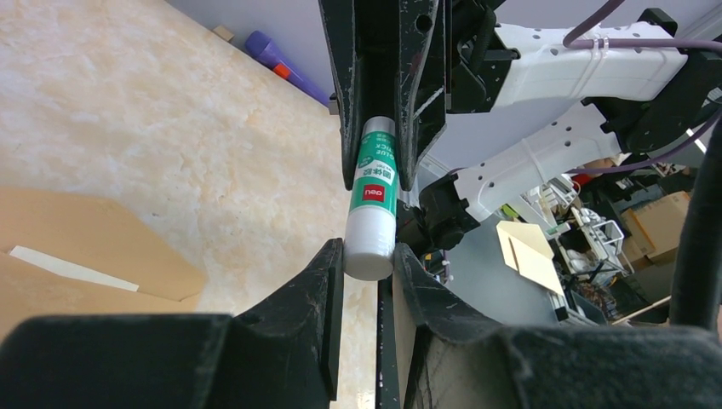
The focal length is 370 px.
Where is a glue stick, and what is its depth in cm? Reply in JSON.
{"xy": [369, 242], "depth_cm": 13.2}
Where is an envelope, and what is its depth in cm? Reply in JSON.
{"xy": [81, 229], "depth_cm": 33.4}
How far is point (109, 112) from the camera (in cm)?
41.8
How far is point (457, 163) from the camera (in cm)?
89.1
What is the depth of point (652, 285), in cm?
365.4
